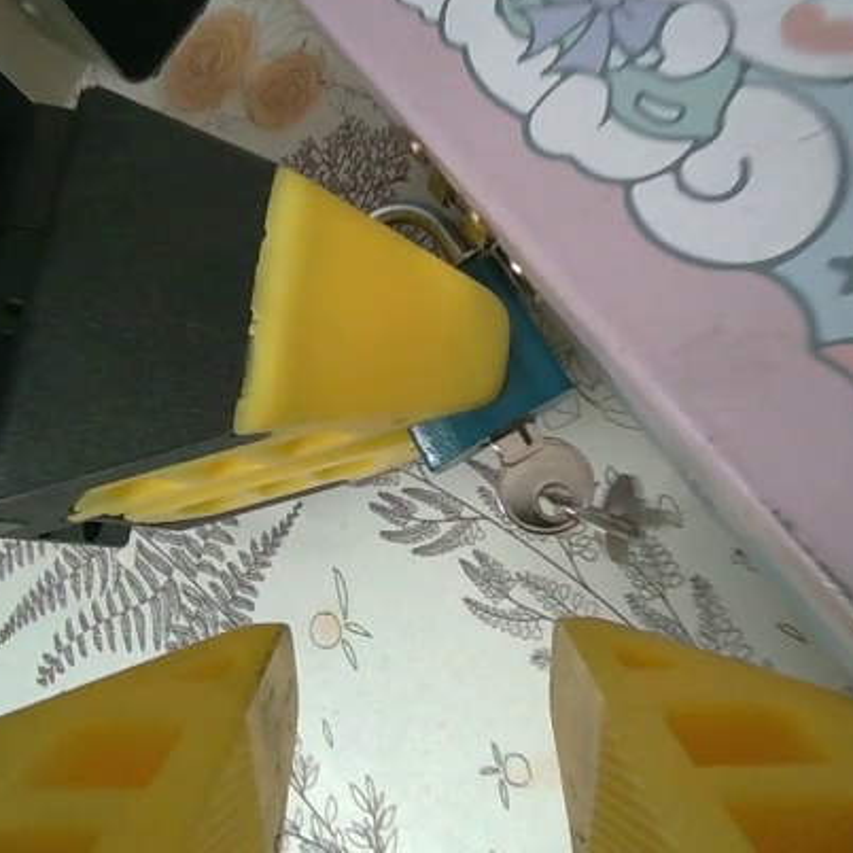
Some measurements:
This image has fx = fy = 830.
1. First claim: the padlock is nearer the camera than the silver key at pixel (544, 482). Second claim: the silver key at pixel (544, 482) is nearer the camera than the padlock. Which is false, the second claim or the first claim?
the second claim
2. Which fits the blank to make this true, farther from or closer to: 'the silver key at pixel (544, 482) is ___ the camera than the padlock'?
farther from
